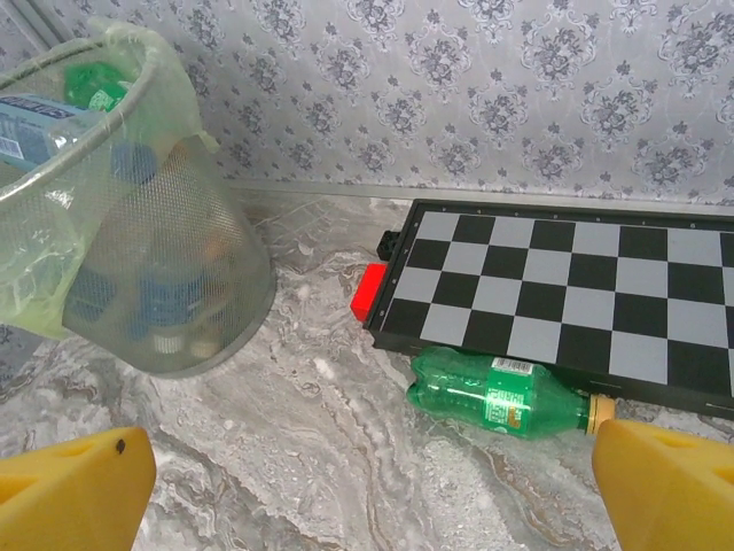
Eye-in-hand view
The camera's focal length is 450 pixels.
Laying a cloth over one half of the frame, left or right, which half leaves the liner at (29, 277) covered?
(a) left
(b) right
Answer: (a) left
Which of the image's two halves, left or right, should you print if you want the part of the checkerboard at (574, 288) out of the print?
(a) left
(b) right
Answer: (a) left
